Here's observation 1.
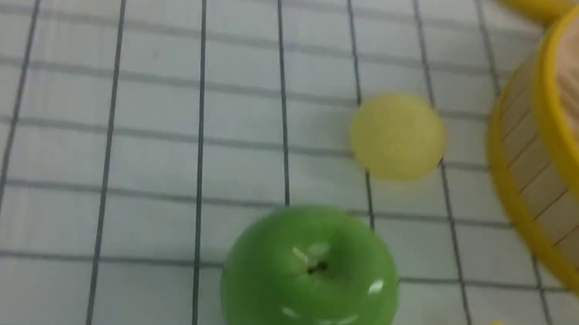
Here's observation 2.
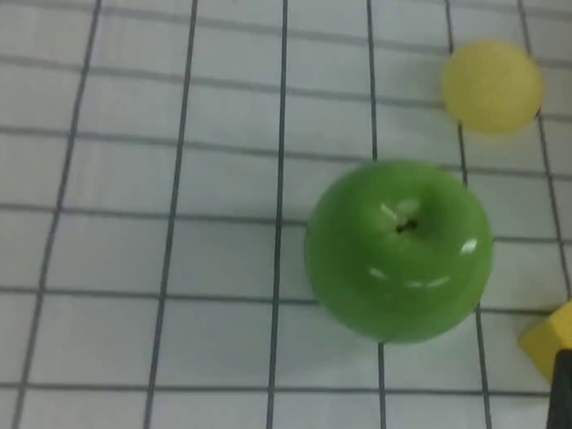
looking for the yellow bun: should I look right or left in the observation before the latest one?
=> right
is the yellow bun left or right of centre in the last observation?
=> right
